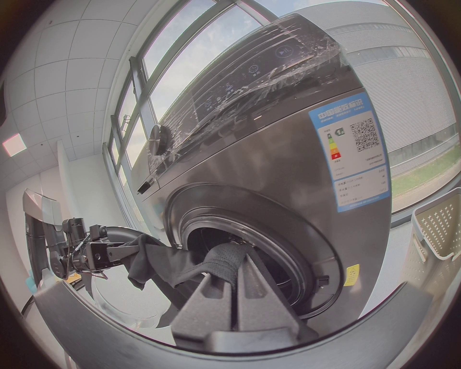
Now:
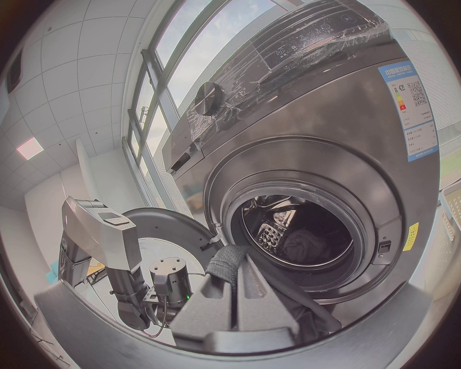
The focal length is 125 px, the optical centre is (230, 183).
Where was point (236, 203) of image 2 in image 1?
[188, 230]
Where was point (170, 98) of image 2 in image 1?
[151, 110]
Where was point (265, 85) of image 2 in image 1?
[196, 137]
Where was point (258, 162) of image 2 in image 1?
[198, 199]
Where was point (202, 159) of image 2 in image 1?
[159, 189]
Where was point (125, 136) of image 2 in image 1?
[106, 142]
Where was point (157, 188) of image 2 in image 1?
[135, 198]
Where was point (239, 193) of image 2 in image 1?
[189, 222]
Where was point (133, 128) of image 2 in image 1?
[114, 135]
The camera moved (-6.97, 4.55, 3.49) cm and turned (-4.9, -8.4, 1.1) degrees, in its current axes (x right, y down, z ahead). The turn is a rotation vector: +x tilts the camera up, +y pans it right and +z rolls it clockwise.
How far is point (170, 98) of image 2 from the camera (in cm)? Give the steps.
Same point in image 1: (151, 110)
Lens distortion: too large to triangulate
Depth by eye: about 126.1 cm
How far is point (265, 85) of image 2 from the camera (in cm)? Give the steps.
Same point in image 1: (196, 137)
Lens distortion: too large to triangulate
Depth by eye: about 12.8 cm
